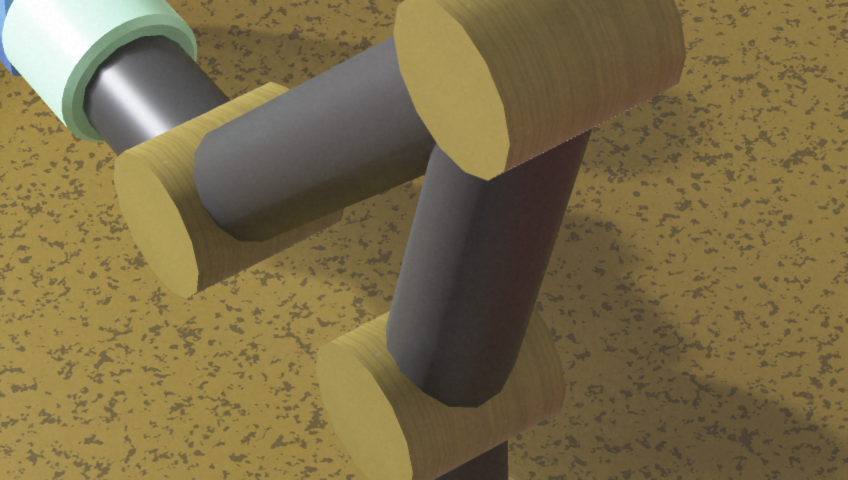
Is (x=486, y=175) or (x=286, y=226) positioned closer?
(x=486, y=175)

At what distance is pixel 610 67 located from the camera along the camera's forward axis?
1073 millimetres

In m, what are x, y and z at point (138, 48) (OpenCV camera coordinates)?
(-0.112, -0.075, 1.390)

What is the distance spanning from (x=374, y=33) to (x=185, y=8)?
0.288 ft

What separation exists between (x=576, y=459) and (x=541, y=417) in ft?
0.435

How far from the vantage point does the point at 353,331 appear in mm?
1258

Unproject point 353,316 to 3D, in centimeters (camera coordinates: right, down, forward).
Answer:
(-2.9, 3.1, 146.3)

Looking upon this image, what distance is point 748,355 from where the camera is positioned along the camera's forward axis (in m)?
1.441

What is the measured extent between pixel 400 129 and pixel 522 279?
0.220 ft

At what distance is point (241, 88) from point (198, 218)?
239mm

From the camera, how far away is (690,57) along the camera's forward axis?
1.571 meters

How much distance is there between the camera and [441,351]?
121.3 cm

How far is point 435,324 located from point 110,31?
0.249 meters

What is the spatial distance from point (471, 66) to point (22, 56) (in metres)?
0.391

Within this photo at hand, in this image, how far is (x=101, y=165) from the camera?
1532 millimetres

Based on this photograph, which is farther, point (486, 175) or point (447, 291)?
point (447, 291)

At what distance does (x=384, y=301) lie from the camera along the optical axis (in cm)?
146.9

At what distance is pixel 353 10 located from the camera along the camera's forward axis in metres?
1.600

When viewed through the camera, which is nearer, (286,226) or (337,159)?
(337,159)

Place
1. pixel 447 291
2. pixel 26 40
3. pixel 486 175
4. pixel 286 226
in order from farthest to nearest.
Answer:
pixel 26 40, pixel 286 226, pixel 447 291, pixel 486 175

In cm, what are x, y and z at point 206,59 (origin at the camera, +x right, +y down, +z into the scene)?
(-9.7, -8.0, 157.9)

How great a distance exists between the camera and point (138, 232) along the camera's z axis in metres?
1.378

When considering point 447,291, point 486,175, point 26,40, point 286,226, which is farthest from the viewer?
point 26,40
